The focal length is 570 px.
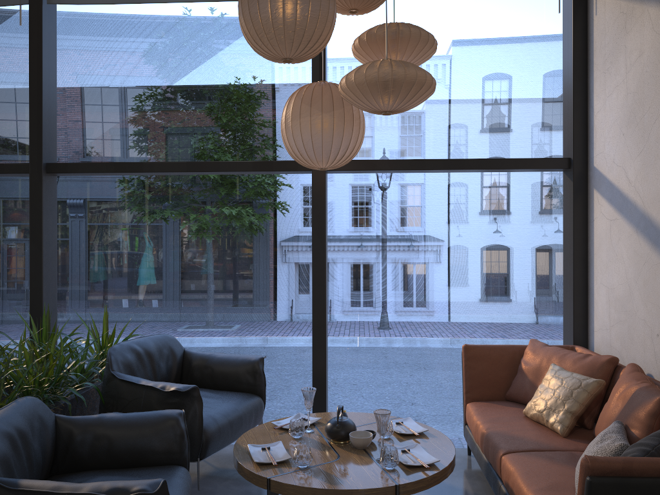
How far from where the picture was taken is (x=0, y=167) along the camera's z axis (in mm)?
4229

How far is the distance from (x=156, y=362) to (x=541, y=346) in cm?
251

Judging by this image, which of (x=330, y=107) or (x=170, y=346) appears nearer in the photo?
(x=330, y=107)

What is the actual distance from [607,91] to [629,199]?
773 mm

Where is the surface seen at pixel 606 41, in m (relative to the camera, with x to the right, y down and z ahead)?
(1.77, -1.32, 3.66)

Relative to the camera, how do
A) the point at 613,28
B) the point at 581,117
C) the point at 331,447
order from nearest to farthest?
the point at 331,447
the point at 613,28
the point at 581,117

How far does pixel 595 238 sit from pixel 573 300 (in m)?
0.46

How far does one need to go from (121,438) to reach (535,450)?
2038mm

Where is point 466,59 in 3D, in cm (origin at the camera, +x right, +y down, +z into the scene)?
(100, -138, 420)

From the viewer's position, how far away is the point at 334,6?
266 cm

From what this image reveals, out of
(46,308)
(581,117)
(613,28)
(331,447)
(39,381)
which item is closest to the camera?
(331,447)

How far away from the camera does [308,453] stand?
2543 millimetres

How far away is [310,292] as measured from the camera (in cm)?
426

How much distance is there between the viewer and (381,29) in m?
2.94

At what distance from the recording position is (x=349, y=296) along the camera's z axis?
13.9 ft

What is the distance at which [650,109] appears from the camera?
10.2 ft

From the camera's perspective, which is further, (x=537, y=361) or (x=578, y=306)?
(x=578, y=306)

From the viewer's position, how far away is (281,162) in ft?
13.5

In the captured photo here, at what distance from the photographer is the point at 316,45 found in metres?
2.67

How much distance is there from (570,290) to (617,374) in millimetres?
918

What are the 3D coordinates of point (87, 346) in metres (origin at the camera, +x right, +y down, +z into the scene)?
(-1.48, 0.60, 3.48)

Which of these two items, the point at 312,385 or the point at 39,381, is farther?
the point at 312,385

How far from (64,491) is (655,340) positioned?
2.89 metres
